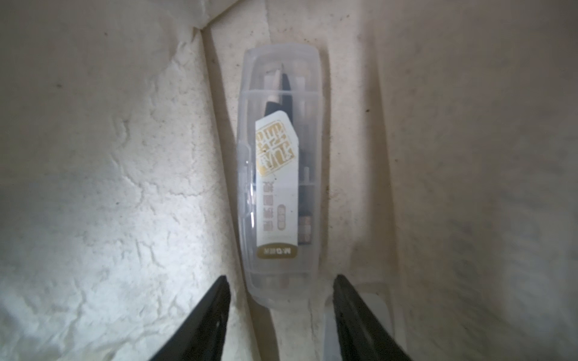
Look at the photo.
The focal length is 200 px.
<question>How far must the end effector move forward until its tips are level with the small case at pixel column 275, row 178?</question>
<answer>1.0 in</answer>
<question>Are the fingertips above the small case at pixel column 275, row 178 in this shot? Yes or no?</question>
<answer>no</answer>
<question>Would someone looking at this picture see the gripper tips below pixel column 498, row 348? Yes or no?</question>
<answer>no</answer>
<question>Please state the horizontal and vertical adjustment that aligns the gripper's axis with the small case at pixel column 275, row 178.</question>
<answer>left 0.2 in, up 1.7 in</answer>
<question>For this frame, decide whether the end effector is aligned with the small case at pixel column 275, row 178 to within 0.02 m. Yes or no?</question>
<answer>no</answer>
